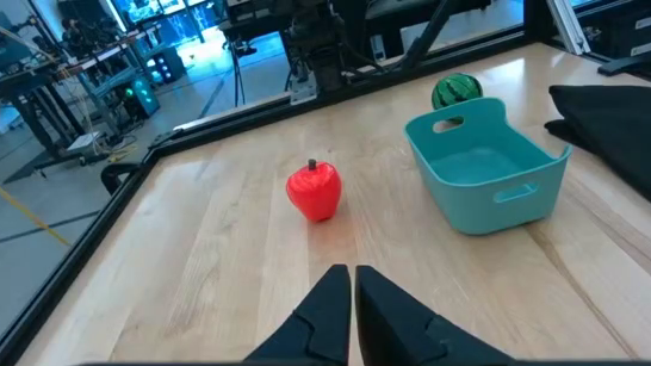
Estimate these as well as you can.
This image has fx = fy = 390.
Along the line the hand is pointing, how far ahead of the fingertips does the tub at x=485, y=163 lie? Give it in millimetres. 295 mm.
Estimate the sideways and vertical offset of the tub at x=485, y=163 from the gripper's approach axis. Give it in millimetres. Right by 160 mm / down by 27 mm.
